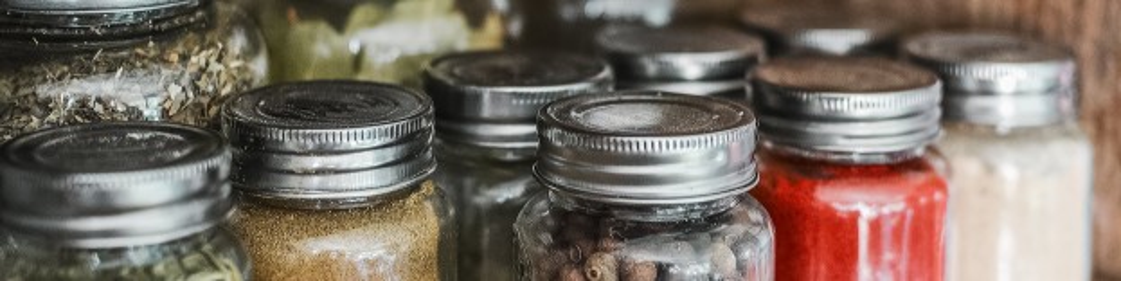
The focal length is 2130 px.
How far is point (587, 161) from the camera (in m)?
0.49
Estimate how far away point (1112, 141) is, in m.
0.66
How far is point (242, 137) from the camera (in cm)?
48.8
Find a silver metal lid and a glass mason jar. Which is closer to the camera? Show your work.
Silver metal lid: at (646, 148), depth ~ 48.1 cm
Glass mason jar: at (682, 60), depth ~ 59.1 cm
Comparison: 48.1 < 59.1
Answer: silver metal lid
